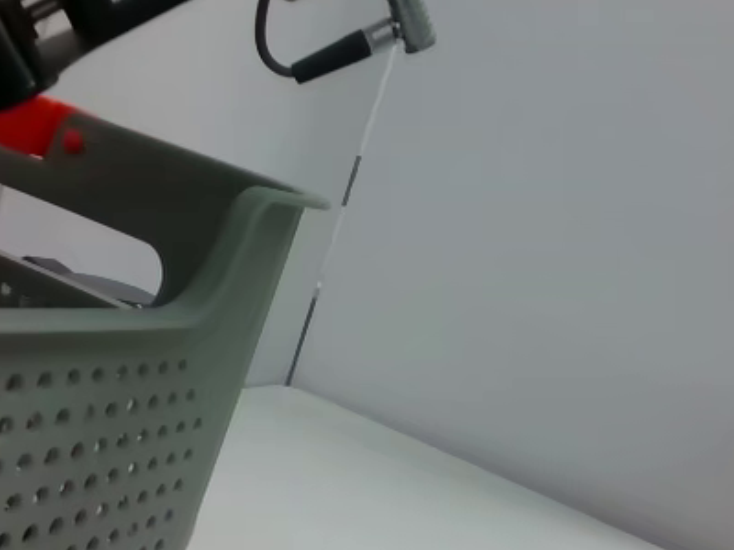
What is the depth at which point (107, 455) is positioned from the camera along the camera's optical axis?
0.960 ft

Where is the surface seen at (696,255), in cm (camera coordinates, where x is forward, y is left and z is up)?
(85.5, -24.9, 1.4)

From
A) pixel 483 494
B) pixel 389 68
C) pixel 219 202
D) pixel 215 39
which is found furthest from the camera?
pixel 389 68

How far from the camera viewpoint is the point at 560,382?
34.96 inches

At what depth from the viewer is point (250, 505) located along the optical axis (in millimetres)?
644

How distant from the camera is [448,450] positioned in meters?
0.918

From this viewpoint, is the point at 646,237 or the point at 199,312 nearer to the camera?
the point at 199,312

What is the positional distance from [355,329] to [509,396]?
0.470 ft

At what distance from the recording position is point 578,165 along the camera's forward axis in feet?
2.904

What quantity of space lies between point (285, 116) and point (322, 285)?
0.185m

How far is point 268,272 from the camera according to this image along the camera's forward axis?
0.341m

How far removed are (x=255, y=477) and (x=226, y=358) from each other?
373 millimetres

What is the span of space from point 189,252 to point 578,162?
1.781ft

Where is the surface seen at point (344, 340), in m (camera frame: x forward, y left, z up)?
(0.950, 0.020, -0.056)

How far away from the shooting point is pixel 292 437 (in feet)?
2.665

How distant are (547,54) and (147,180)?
551 millimetres

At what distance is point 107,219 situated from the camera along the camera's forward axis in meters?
0.418

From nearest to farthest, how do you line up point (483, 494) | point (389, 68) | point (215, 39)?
point (215, 39) → point (483, 494) → point (389, 68)

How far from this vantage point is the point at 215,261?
304 millimetres

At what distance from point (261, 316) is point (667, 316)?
0.575m

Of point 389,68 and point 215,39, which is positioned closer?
point 215,39

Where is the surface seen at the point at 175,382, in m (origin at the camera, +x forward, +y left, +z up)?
(0.313, 0.054, -0.030)
